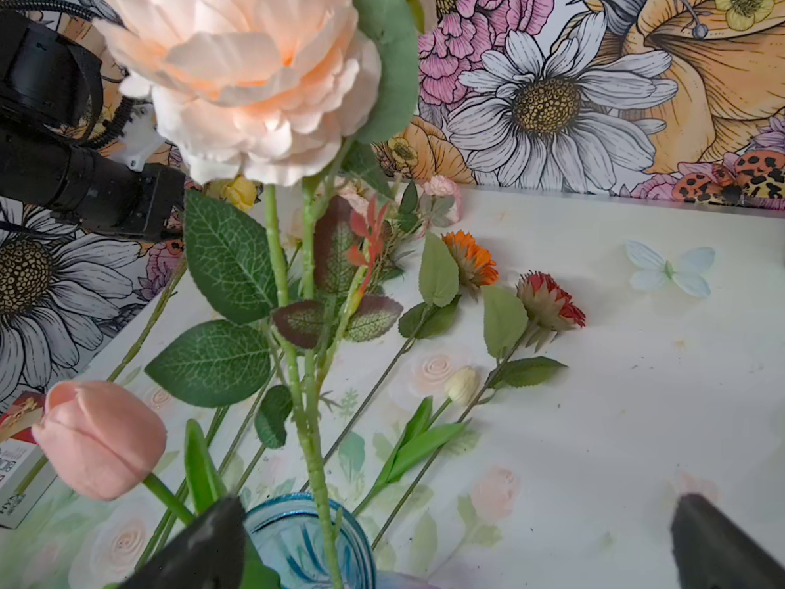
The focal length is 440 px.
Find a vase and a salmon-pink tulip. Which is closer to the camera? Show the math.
Vase: at (288, 538), depth ≈ 22.8 cm
Salmon-pink tulip: at (99, 434), depth ≈ 15.8 cm
Depths: 15.8 < 22.8
Closer: salmon-pink tulip
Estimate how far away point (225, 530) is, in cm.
8.2
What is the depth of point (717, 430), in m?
0.410
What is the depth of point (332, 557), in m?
0.208
